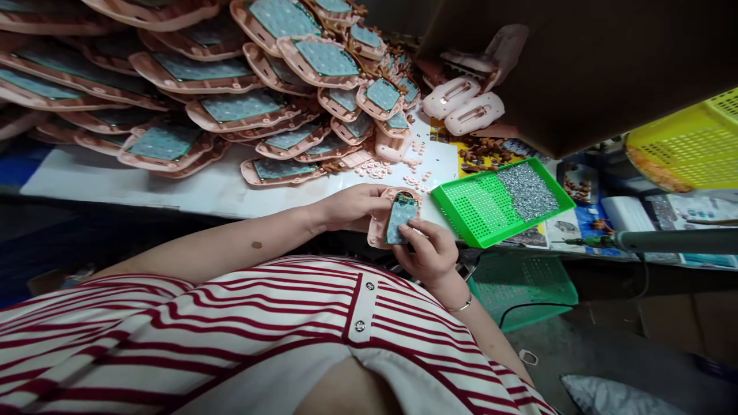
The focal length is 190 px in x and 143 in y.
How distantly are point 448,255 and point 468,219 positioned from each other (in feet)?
0.442

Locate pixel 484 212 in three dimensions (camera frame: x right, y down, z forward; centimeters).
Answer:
(19.9, 1.1, 33.3)

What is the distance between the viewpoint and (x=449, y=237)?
224 millimetres

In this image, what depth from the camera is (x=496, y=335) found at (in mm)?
256

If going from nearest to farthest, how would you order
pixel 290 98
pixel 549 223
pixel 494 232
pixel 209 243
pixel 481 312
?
1. pixel 209 243
2. pixel 290 98
3. pixel 481 312
4. pixel 494 232
5. pixel 549 223

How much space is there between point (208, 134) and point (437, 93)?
0.397m

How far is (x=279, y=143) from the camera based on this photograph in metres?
0.247

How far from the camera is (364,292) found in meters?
0.195

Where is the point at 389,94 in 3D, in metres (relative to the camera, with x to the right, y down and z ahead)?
(0.024, -0.222, 0.275)

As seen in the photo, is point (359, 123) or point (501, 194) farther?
point (501, 194)

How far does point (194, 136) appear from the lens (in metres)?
0.245

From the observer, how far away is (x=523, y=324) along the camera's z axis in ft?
1.750

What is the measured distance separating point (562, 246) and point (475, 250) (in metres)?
0.153

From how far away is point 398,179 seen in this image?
326mm

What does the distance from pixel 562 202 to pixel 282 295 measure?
19.76 inches

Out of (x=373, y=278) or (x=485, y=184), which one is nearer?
(x=373, y=278)

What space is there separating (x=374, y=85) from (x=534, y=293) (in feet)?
3.074

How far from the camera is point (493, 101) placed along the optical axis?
34.3cm

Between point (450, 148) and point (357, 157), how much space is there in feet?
0.661

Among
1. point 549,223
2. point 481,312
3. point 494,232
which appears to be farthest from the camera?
point 549,223

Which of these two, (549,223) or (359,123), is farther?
(549,223)

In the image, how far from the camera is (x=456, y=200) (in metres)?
0.326

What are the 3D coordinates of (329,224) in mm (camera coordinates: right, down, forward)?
(-54, 26, 228)
